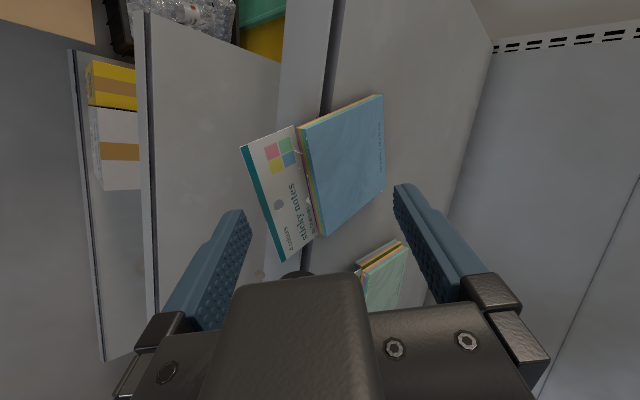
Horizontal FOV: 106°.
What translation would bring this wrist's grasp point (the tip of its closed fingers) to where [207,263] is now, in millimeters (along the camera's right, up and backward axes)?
(-43, -18, 35)

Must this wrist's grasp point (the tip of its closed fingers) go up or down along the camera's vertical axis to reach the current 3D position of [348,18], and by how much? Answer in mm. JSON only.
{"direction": "up", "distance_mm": 113}

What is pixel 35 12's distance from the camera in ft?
2.031

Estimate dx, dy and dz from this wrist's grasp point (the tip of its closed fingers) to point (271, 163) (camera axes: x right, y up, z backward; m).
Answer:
(-0.026, 0.025, -0.003)

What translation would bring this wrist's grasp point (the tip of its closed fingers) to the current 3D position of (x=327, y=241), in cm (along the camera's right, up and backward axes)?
(0.6, -2.6, -6.0)

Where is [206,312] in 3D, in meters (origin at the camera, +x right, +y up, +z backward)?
(-0.038, -0.038, -0.082)

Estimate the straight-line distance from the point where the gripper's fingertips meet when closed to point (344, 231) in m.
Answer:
0.079

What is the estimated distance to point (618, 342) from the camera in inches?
11.64

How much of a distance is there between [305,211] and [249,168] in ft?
0.167

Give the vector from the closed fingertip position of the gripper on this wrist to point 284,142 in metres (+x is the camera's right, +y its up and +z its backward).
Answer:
(-0.019, 0.037, -0.006)

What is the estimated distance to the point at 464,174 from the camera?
394 millimetres

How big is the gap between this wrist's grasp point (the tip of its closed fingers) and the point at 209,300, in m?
0.065

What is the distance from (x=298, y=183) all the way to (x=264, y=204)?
1.01 inches

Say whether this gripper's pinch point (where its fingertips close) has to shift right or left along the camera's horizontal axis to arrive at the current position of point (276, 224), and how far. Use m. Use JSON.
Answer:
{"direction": "left", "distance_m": 0.026}

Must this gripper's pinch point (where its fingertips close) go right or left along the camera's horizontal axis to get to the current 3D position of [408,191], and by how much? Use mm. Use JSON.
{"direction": "right", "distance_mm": 41}

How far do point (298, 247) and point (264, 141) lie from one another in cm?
7.5

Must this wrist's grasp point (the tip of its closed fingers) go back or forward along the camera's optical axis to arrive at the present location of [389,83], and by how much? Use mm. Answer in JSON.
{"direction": "forward", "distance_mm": 63}

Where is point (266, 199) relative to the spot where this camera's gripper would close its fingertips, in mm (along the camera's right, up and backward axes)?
(-29, 6, -7)

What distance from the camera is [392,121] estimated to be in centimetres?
20.9

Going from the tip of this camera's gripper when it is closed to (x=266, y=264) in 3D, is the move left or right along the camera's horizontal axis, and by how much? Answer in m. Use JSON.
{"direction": "left", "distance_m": 0.041}
